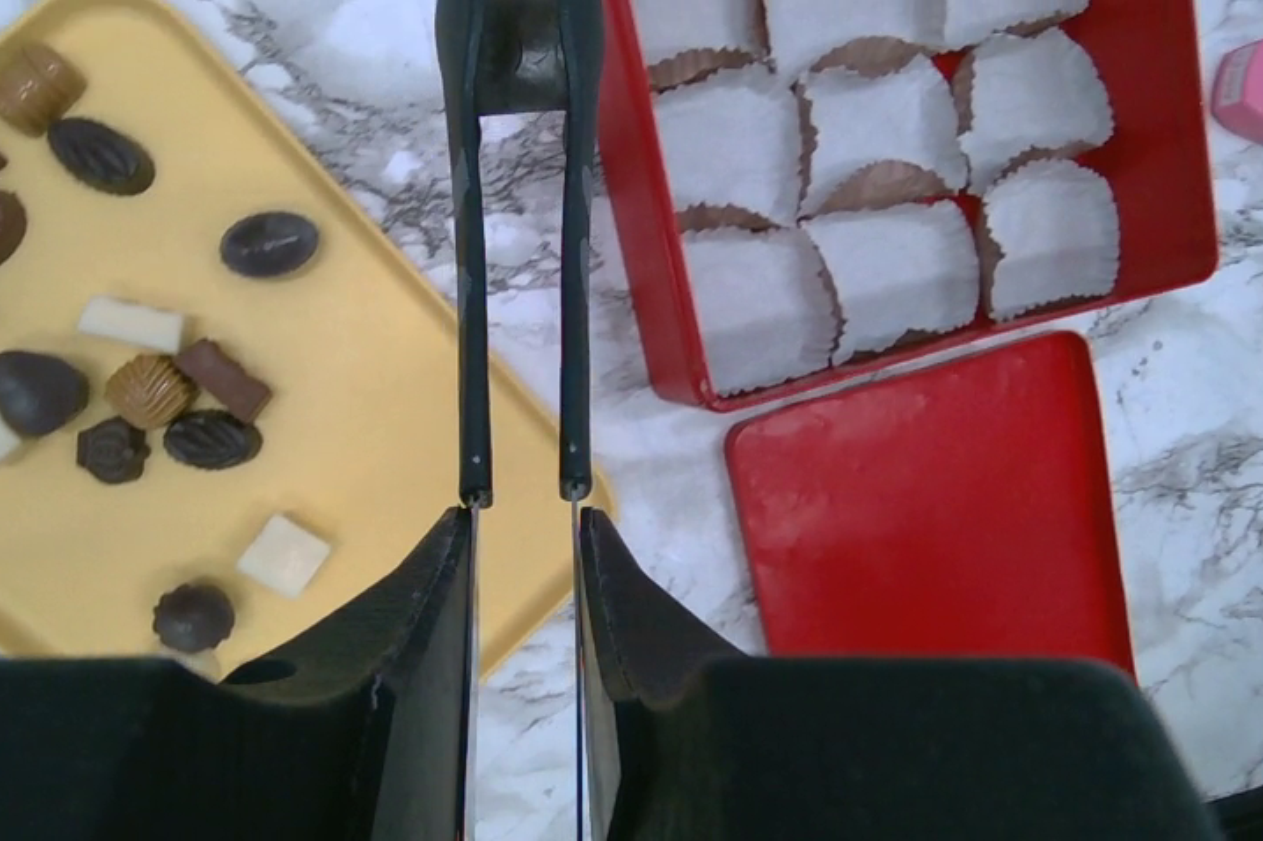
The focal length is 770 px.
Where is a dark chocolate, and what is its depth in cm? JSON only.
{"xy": [213, 440], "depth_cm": 29.8}
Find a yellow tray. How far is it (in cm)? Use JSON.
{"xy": [51, 551], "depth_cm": 30.4}
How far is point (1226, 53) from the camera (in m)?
0.40
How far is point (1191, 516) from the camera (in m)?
0.42
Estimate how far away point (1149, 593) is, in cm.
42.1
